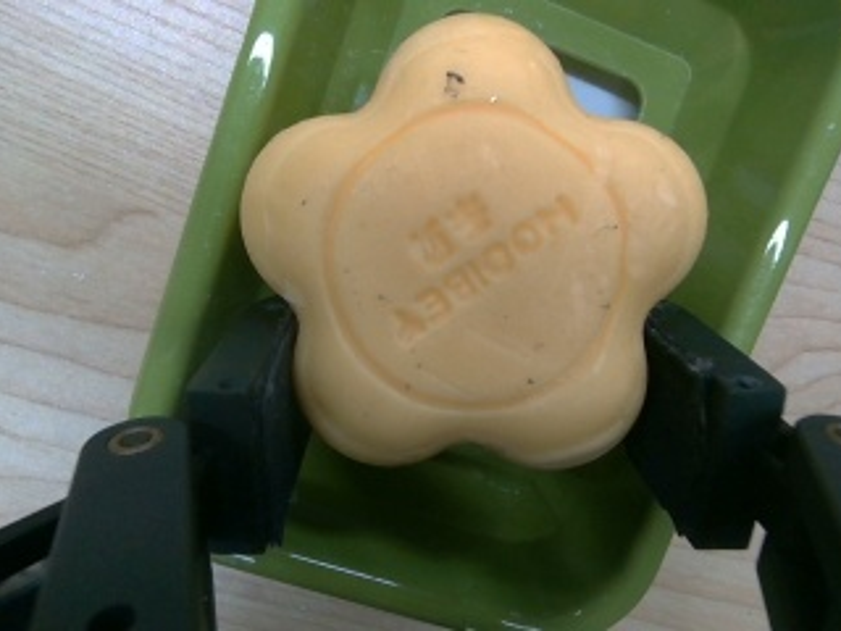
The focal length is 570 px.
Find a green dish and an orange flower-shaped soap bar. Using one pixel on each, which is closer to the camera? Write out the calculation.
Green dish: at (463, 540), depth: about 11.3 cm
Orange flower-shaped soap bar: at (477, 219), depth: about 6.9 cm
Compare the depths: 6.9 < 11.3
Closer to the camera: orange flower-shaped soap bar
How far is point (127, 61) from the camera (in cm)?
11.5
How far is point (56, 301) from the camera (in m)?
0.12
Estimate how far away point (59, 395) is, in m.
0.12
